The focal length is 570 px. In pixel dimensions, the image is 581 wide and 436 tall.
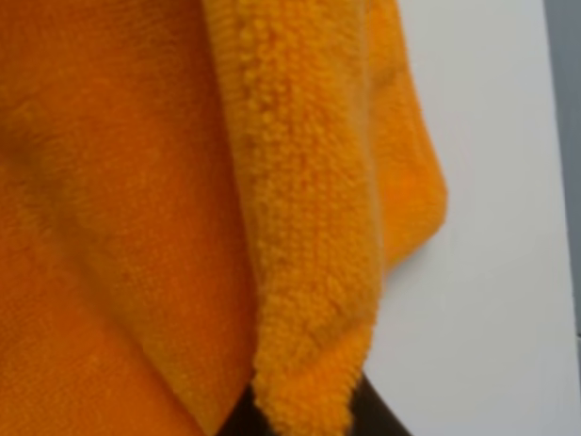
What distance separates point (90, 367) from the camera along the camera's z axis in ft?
0.49

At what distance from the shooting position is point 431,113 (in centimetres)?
20.9

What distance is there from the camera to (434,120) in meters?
0.21

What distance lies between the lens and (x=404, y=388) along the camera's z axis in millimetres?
249

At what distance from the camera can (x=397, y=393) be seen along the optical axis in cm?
24.7

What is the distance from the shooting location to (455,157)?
0.22 meters
